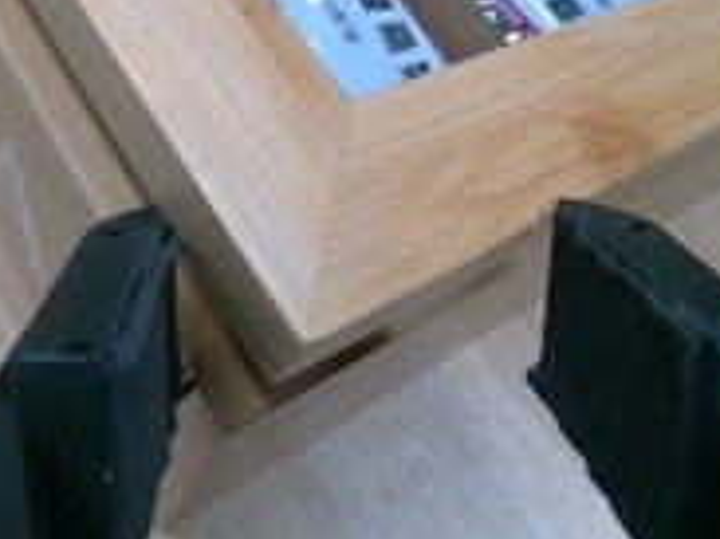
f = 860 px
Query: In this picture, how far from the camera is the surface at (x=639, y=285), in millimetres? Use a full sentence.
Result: The image puts the surface at (x=639, y=285) at a depth of 81 mm.
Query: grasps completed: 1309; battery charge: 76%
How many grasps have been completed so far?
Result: 1309 grasps
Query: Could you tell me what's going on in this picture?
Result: Two black gripper fingers are positioned on either side of the corner of a light wooden frame-like object, with something printed visible inside it.
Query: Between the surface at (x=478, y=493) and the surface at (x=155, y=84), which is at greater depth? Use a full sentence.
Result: For the surface at (x=478, y=493) versus the surface at (x=155, y=84), the deeper object is the surface at (x=478, y=493).
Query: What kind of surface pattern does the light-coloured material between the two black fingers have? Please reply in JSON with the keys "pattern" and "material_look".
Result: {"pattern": "fine streaky grain lines", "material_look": "wood or bamboo"}
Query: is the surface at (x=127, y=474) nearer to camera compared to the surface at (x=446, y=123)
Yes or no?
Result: Yes.
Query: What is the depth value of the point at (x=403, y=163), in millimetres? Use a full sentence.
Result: The camera is separated from the point at (x=403, y=163) by 96 mm.
